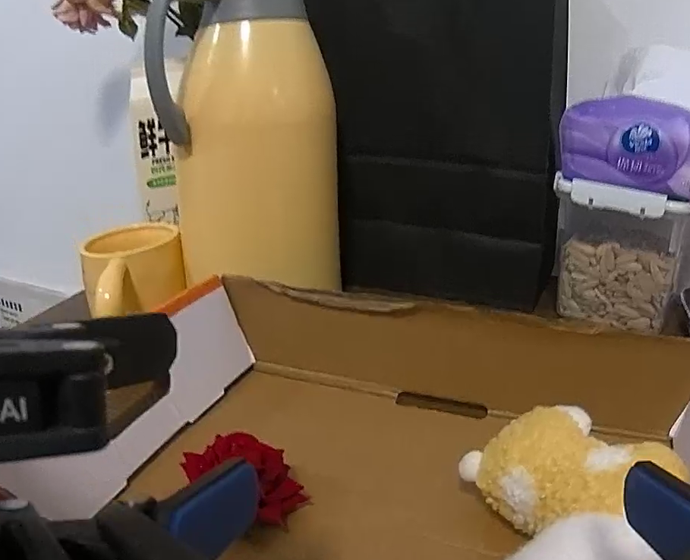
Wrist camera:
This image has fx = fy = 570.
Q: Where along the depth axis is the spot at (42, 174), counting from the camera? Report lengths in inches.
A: The camera sees the spot at (42, 174) at a depth of 37.7 inches.
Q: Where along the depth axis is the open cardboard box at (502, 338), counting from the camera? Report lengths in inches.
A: The camera sees the open cardboard box at (502, 338) at a depth of 12.5 inches.
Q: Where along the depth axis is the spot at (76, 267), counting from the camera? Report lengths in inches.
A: The camera sees the spot at (76, 267) at a depth of 38.8 inches.
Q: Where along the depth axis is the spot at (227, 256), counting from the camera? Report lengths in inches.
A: The camera sees the spot at (227, 256) at a depth of 17.6 inches.
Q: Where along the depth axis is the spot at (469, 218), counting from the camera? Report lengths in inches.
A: The camera sees the spot at (469, 218) at a depth of 19.3 inches.
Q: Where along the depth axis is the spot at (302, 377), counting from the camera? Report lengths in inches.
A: The camera sees the spot at (302, 377) at a depth of 15.2 inches.
